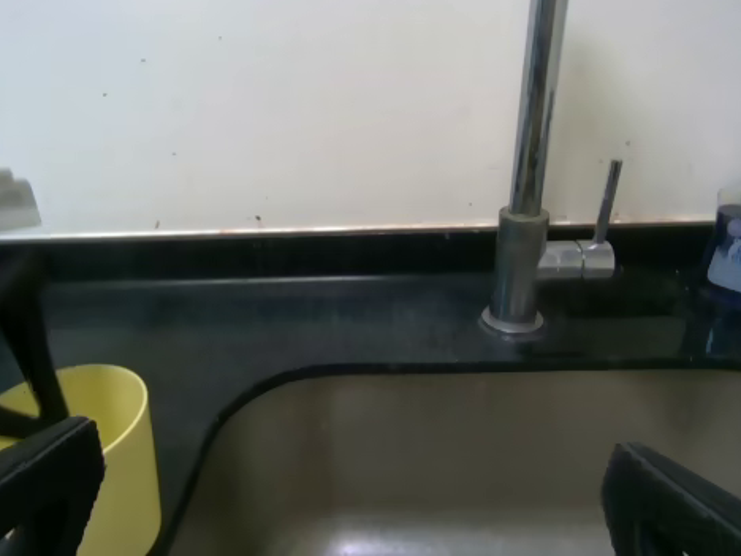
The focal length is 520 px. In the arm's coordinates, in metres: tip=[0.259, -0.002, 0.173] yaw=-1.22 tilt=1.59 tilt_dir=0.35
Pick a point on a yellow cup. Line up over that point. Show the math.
Yellow cup: at (103, 388)
Where the gripper would land: below the image
Gap right in the image ~ -0.134 m
Gap up in the image ~ 0.131 m
Image right, in the arm's axes = (cos(yaw), sin(yaw)) = (cos(-1.22), sin(-1.22)) = (0.344, -0.939)
Image up, in the arm's axes = (-sin(yaw), cos(yaw)) = (0.939, 0.344)
Move = gap right * image right + gap up * image up = -0.134 * (0.344, -0.939) + 0.131 * (0.939, 0.344) = (0.077, 0.171) m
Target = tip + move = (0.259, -0.002) + (0.077, 0.171) = (0.336, 0.169) m
Length of the move = sqrt(0.077**2 + 0.171**2) = 0.188 m
Lined up before the move (within 0.02 m)? 0.188 >= 0.02, so no
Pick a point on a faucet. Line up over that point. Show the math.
Faucet: at (532, 260)
Where the gripper would land: below the image
Gap right in the image ~ 0.122 m
Gap up in the image ~ 0.280 m
Image right, in the arm's axes = (cos(yaw), sin(yaw)) = (cos(-1.22), sin(-1.22)) = (0.344, -0.939)
Image up, in the arm's axes = (-sin(yaw), cos(yaw)) = (0.939, 0.344)
Move = gap right * image right + gap up * image up = 0.122 * (0.344, -0.939) + 0.280 * (0.939, 0.344) = (0.305, -0.018) m
Target = tip + move = (0.259, -0.002) + (0.305, -0.018) = (0.564, -0.020) m
Length of the move = sqrt(0.305**2 + (-0.018)**2) = 0.306 m
Lined up before the move (within 0.02 m)? 0.306 >= 0.02, so no
